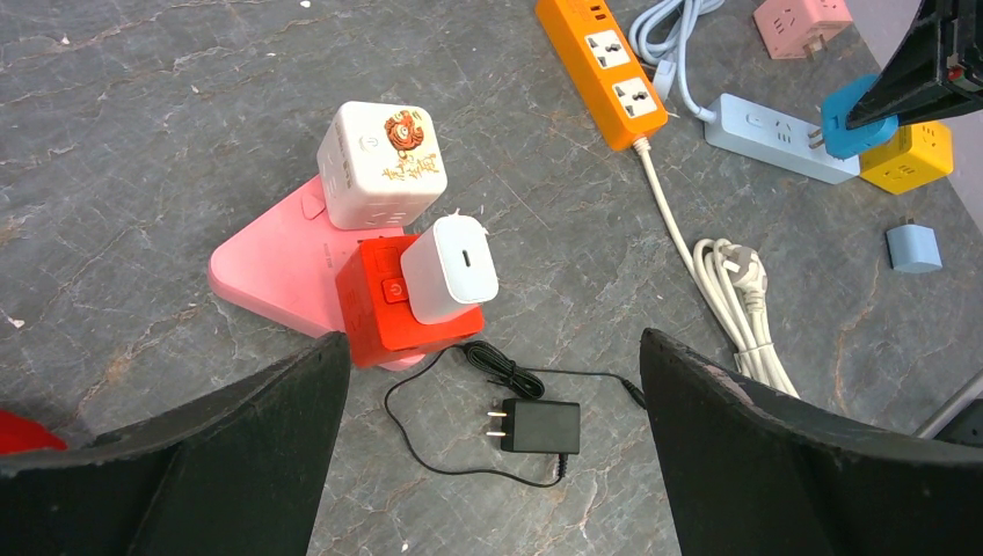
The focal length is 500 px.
**Along the camera's axes (x right, y down, z forward), how many mm is the black adapter from the gripper's fingertips in x, in y, and in z? Make each value positive if it lies on that axis's positive side of the fingertips.**
[29, 76, 182]

**From the gripper's fingertips, what is the position of the white power strip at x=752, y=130, in mm? Axes: x right, y down, z forward.**
[241, -159, 320]

